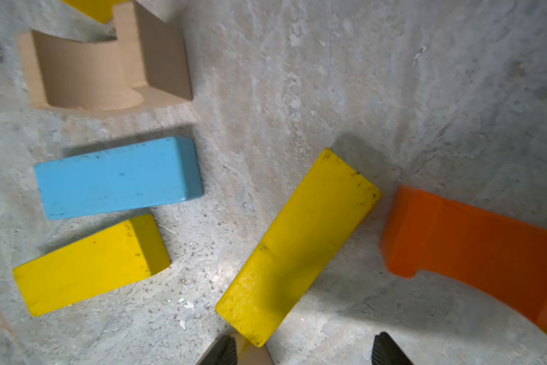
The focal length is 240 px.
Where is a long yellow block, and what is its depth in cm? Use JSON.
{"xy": [334, 197], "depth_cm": 10.1}
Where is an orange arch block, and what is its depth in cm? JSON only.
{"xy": [535, 268], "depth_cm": 8.5}
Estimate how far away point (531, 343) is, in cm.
11.2
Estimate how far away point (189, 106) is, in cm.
12.0
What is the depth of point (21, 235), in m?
0.151
